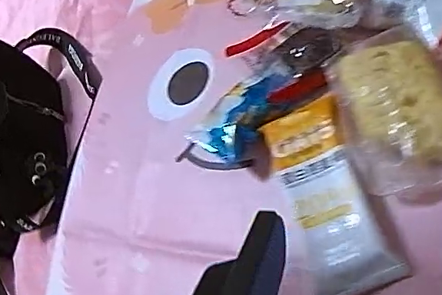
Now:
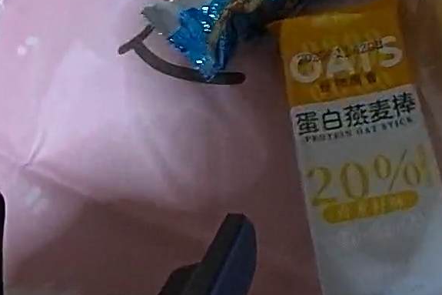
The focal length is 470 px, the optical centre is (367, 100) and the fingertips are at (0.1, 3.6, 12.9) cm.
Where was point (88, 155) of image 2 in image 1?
[172, 227]
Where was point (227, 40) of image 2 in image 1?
[239, 142]
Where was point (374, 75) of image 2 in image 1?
[320, 144]
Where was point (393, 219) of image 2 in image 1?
[340, 220]
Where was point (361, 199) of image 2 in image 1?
[321, 213]
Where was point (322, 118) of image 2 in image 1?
[295, 174]
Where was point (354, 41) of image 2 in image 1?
[307, 127]
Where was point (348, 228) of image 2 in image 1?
[316, 230]
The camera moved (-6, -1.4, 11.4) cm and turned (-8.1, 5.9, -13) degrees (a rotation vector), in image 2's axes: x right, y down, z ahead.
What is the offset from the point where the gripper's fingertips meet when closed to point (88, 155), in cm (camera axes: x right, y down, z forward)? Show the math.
Same point in image 1: (172, 227)
Lens distortion: too large to triangulate
Estimated depth ≈ 17.9 cm
Right of the camera ≈ -12.2 cm
Down from the camera ≈ 2.4 cm
Offset = (right, down, depth) - fingertips = (-12.2, 2.4, 17.9) - (0.1, 3.6, 12.9) = (-12.3, -1.2, 5.0) cm
Between the fingers? no
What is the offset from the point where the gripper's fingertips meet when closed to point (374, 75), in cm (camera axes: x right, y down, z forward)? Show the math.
Same point in image 1: (320, 144)
Lens distortion: small
Without the rotation = (320, 144) rotated by (8.1, -5.9, 13) degrees = (270, 61)
Shift in x = 270 - 374 = -104 px
Pixels from centre = 270 - 367 = -97 px
Depth = (focal length × move right - pixels from centre × move ahead) / shift = (470 × (-6) - (-97) × 11.4) / (-104) = (-2820 - (-1105.8)) / (-104) = -1714.2 / (-104) = 16.5 cm
Right of the camera = (x - centre x) × depth / focal length = (374 - 367) × 16.5 / 470 = 0.2 cm
Down from the camera = (y - centre y) × depth / focal length = (75 - 100) × 16.5 / 470 = -0.9 cm
Offset = (right, down, depth) - fingertips = (0.2, -0.9, 16.5) - (0.1, 3.6, 12.9) = (0.1, -4.5, 3.6) cm
Between the fingers? no
